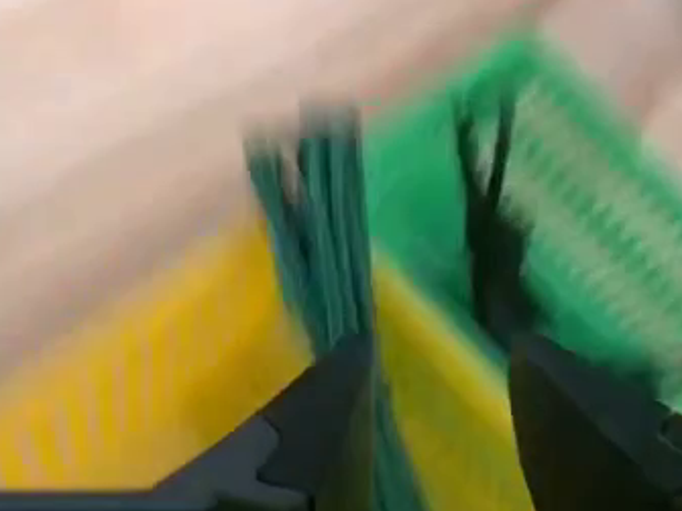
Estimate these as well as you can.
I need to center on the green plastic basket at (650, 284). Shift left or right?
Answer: right
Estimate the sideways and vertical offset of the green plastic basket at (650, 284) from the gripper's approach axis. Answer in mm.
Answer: right: 86 millimetres / down: 38 millimetres
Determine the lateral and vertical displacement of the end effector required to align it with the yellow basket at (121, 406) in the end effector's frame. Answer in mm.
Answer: left: 70 millimetres / down: 28 millimetres
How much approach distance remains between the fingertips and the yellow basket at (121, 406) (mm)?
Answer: 30 millimetres
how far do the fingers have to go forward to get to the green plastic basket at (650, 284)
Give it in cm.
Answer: 12.5 centimetres
